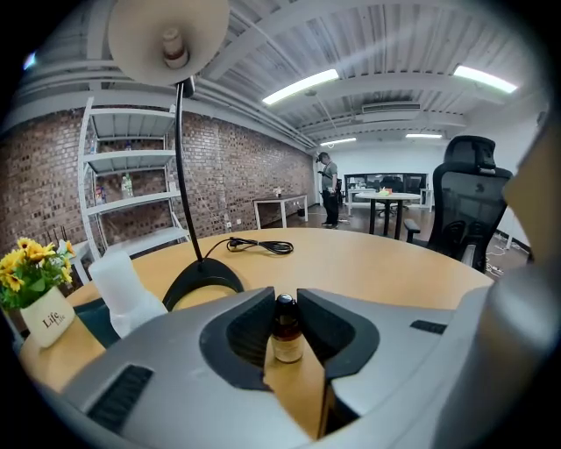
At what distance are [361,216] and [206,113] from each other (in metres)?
4.392

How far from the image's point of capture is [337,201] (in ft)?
8.728

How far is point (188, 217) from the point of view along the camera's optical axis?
0.238 meters

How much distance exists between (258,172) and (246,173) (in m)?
0.362

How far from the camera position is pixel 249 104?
1.991 m

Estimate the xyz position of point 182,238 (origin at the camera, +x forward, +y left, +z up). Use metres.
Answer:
(1.625, 1.441, -0.254)

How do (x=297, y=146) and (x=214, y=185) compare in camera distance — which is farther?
(x=297, y=146)

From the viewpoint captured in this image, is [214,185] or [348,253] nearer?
[348,253]

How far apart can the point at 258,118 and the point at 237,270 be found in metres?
3.269

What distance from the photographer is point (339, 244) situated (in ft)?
1.183

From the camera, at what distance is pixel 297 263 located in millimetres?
289

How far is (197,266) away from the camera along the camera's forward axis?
25.6 centimetres

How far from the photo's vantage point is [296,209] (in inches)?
180.53

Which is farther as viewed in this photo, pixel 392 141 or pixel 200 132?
pixel 392 141

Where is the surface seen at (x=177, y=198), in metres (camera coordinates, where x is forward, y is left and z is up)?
(1.606, 1.531, 0.316)

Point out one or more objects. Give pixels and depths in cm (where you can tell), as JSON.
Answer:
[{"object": "small brown bottle", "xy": [286, 337], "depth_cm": 9.5}, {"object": "white bottle", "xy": [123, 294]}]

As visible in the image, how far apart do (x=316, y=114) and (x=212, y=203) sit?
3.573 meters

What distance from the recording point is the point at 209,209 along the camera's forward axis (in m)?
2.054
